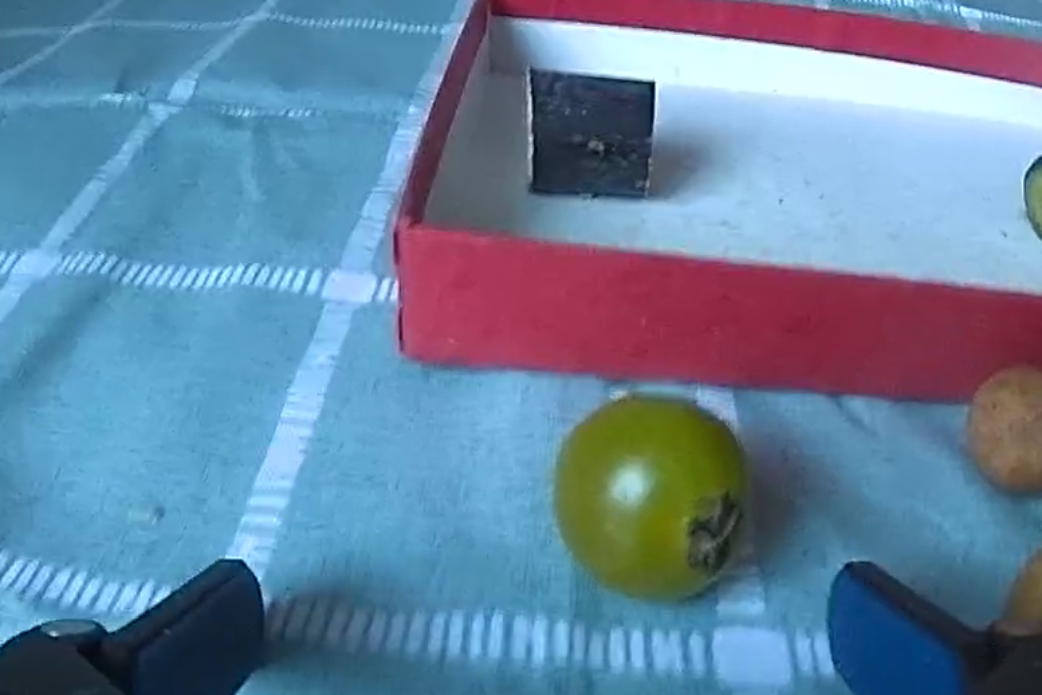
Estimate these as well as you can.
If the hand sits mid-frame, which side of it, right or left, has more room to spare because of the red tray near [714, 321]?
left
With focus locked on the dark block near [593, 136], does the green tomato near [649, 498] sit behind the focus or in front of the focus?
in front of the focus
